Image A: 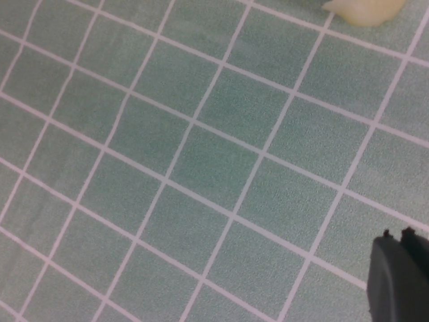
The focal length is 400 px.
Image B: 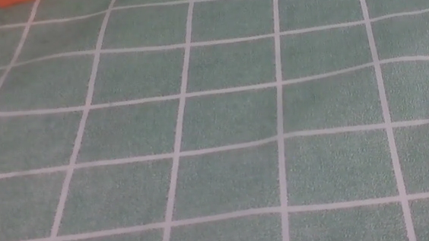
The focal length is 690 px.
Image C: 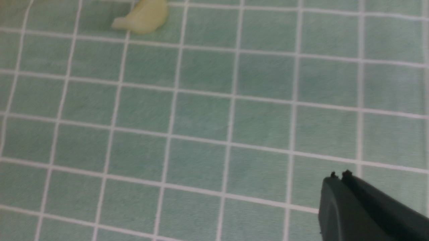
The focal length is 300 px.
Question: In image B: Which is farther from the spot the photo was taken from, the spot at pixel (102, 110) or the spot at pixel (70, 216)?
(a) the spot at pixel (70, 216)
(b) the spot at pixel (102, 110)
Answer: (b)

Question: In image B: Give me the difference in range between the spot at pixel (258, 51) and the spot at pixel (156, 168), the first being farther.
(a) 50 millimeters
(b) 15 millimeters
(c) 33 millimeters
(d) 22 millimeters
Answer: (a)

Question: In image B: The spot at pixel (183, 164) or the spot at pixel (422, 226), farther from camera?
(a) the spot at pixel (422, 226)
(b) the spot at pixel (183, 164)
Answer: (b)

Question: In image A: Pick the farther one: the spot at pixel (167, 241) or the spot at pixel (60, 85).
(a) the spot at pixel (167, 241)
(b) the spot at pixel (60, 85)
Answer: (b)

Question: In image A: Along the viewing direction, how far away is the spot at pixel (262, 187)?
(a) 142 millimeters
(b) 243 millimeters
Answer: (b)

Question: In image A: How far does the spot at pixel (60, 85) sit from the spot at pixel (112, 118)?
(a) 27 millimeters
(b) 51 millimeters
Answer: (b)

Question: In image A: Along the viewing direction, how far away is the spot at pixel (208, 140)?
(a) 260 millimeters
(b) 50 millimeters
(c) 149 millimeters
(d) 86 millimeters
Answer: (a)

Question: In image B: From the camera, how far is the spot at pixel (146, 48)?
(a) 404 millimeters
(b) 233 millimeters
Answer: (a)

